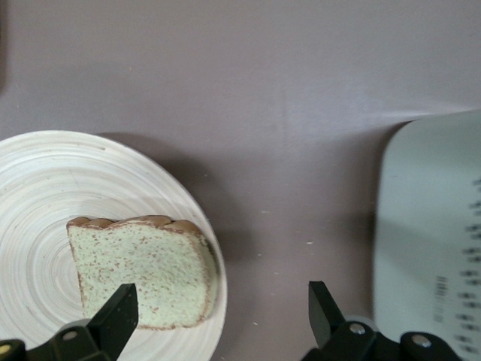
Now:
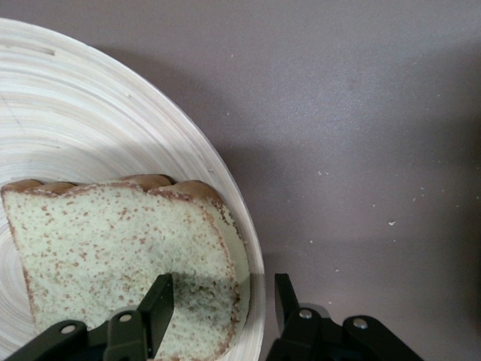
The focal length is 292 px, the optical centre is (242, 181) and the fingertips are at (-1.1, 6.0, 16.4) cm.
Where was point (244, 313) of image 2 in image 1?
[213, 297]
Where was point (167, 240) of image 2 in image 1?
[169, 255]
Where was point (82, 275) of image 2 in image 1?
[115, 277]
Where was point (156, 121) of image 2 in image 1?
[162, 186]
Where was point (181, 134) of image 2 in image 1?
[177, 194]
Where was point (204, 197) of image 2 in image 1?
[190, 231]
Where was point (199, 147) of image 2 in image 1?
[187, 202]
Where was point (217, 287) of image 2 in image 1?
[197, 282]
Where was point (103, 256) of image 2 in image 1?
[129, 265]
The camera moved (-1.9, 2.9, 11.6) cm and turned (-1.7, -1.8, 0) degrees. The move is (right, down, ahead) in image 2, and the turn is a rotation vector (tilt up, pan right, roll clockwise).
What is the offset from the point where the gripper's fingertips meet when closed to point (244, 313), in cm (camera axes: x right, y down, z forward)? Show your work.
Same point in image 1: (213, 297)
Lens distortion: small
With the camera's turn undone = (213, 297) rotated by (1.7, 1.8, 0) degrees = (223, 287)
Disparity in y = 287 - 313 = -26 px
Pixels from centre = 287 - 181 = 106 px
Depth = (focal length * move down - pixels from centre * move ahead) / disparity = (292 * 2.9 - 106 * 11.6) / (-26) = (846.8 - 1229.6) / (-26) = -382.8 / (-26) = 14.7 cm
Right of the camera = (x - centre x) * depth / focal length = (244 - 242) * 14.7 / 292 = 0.1 cm
Down from the camera = (y - centre y) * depth / focal length = (313 - 181) * 14.7 / 292 = 6.6 cm
Offset = (right, down, depth) - fingertips = (0.1, 6.6, 14.7) - (-1.1, 6.0, 16.4) = (1.2, 0.6, -1.7) cm
Is that point where the fingertips would close? yes
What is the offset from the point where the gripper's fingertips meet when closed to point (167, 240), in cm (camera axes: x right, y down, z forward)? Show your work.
Same point in image 1: (169, 255)
Lens distortion: small
With the camera's turn undone = (169, 255) rotated by (1.7, 1.8, 0) degrees = (179, 245)
Disparity in x = 179 - 167 = 12 px
Pixels from centre = 179 - 242 = -63 px
Depth = (focal length * move right - pixels from centre * move ahead) / disparity = (292 * (-1.9) - (-63) * 11.6) / 12 = (-554.8 - (-730.8)) / 12 = 176 / 12 = 14.7 cm
Right of the camera = (x - centre x) * depth / focal length = (167 - 242) * 14.7 / 292 = -3.8 cm
Down from the camera = (y - centre y) * depth / focal length = (240 - 181) * 14.7 / 292 = 3.0 cm
Offset = (right, down, depth) - fingertips = (-3.8, 3.0, 14.7) - (-1.1, 6.0, 16.4) = (-2.7, -3.0, -1.7) cm
Is that point where the fingertips would close? no
